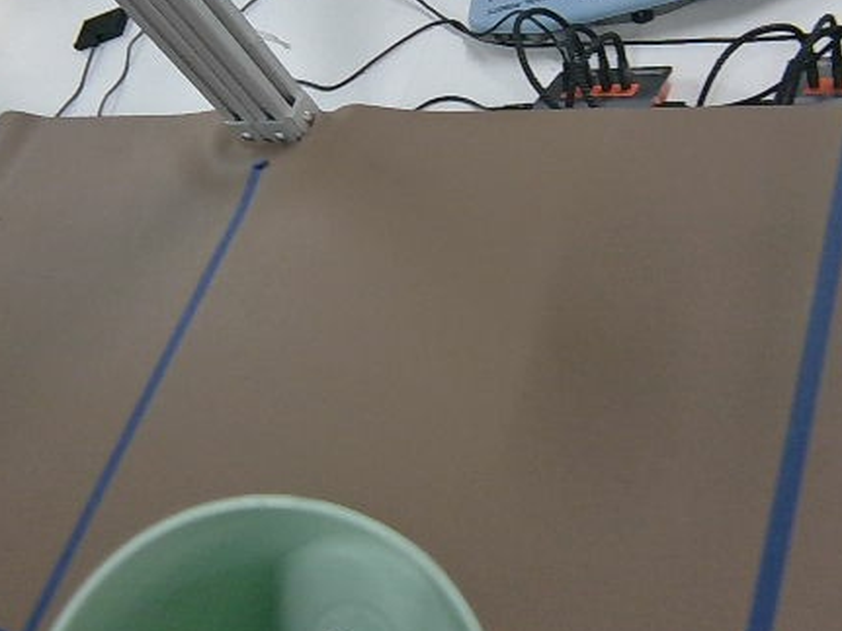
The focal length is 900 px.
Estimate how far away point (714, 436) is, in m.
0.412
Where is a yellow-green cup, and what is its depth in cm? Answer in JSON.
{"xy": [245, 592], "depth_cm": 20.4}
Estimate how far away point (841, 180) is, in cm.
46.2
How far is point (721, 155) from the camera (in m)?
0.495
